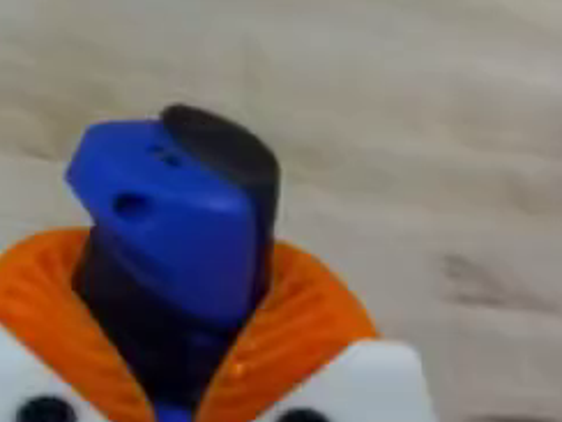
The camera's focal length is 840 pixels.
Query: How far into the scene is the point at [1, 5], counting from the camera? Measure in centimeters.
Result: ~40.5 centimeters.
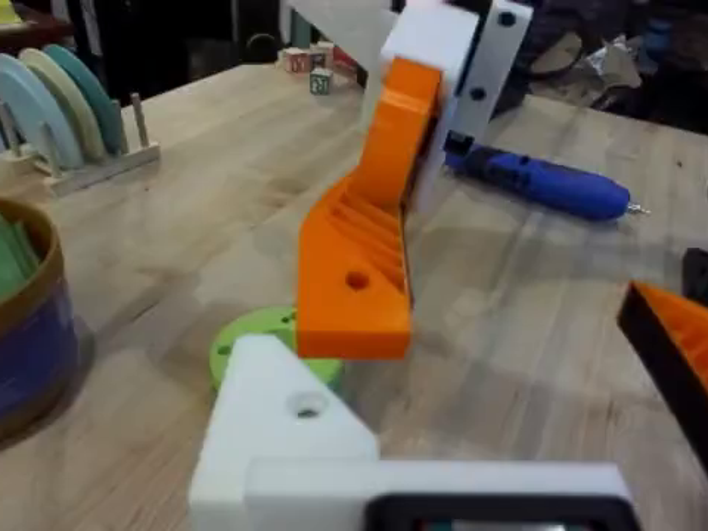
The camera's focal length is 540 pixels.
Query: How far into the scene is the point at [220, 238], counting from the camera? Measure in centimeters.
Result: ~49.9 centimeters.
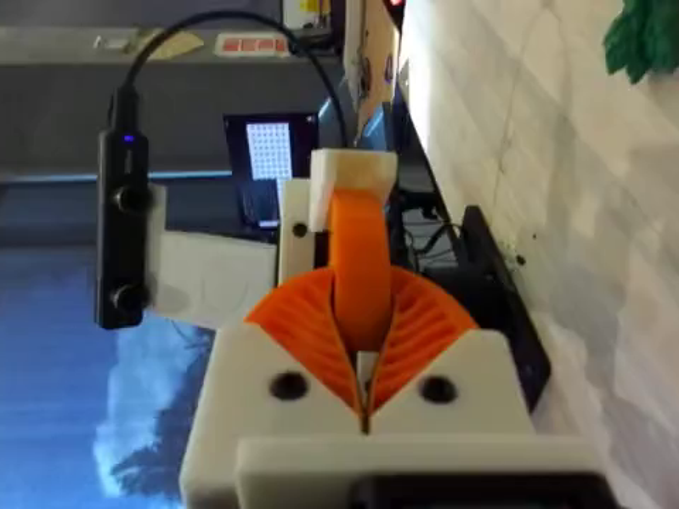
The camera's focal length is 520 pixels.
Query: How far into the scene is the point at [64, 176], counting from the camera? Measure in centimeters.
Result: ~301.9 centimeters.
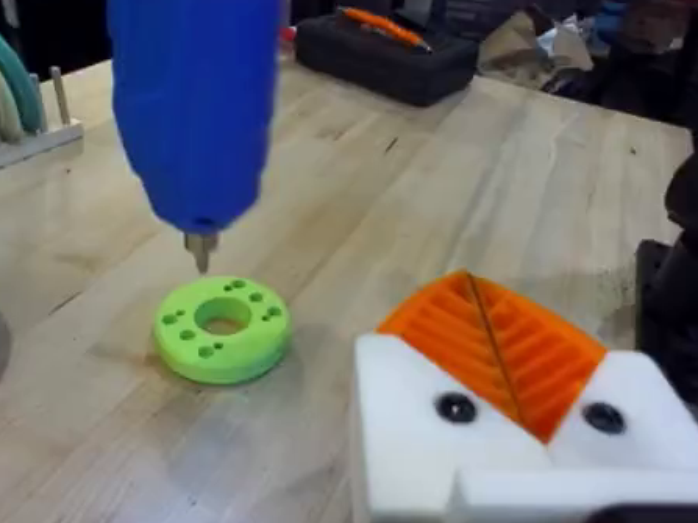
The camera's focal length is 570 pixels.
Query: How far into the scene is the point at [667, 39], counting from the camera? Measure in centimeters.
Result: ~169.1 centimeters.
